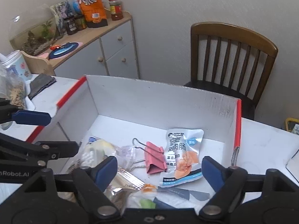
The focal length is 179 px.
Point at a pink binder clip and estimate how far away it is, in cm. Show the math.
Location: (155, 156)
Edge pixels: (149, 173), (149, 141)
Size in pixels = 173 − 141 = 32 px
Physical size ≈ 5.4 cm
Depth = focal length × physical size / size in pixels = 179 × 5.4 / 32 = 30.2 cm
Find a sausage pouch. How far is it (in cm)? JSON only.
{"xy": [184, 153], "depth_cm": 28.9}
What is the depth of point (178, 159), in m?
0.283
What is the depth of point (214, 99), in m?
0.259
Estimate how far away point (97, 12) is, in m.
0.763
